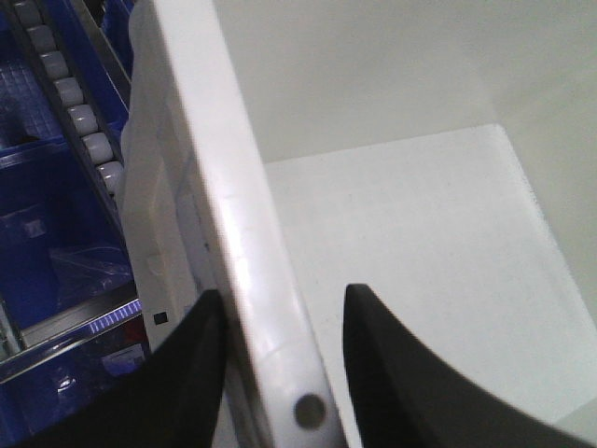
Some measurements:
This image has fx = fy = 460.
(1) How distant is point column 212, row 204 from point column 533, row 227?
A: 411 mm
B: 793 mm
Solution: A
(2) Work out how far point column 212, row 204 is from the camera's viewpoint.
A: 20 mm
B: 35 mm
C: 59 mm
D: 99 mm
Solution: D
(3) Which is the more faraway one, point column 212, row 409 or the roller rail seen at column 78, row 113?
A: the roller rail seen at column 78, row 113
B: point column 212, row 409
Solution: A
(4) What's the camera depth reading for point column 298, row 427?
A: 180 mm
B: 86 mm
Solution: B
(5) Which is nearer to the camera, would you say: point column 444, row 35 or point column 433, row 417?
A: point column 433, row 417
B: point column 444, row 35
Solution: A
